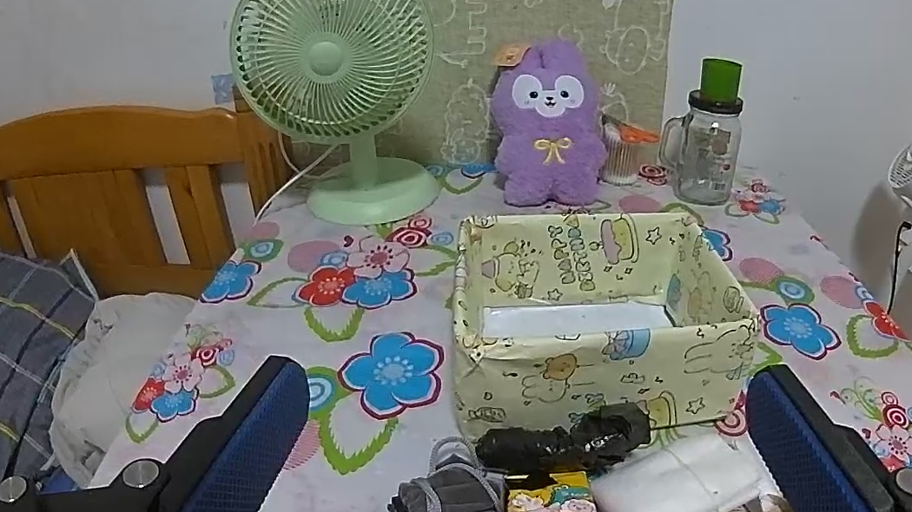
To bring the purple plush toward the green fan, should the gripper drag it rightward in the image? no
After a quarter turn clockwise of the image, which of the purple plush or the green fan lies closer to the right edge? the green fan
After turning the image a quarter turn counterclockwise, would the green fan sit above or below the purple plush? below
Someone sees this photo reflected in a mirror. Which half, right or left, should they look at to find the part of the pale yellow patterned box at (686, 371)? left
